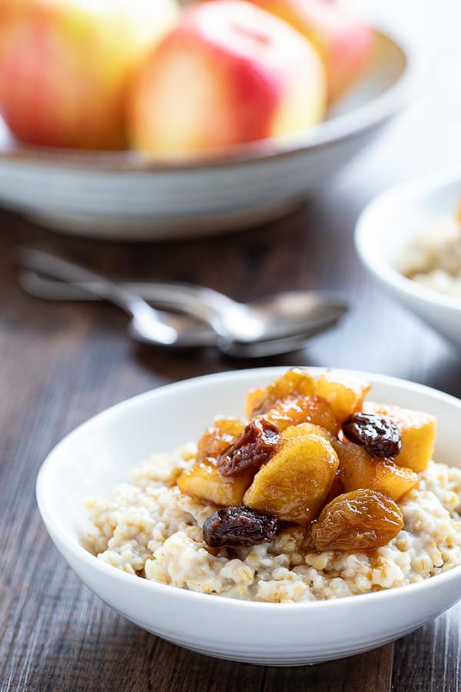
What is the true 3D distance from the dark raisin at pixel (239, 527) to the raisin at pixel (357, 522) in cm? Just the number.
3.3
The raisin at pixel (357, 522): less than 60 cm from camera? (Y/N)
Y
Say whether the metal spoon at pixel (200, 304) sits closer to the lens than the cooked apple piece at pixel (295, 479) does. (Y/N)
N
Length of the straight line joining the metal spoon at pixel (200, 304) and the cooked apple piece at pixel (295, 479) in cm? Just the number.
23.4
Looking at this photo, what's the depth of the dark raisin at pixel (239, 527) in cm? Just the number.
40.2
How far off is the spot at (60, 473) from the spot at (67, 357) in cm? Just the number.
16.7
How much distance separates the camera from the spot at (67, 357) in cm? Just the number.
61.9
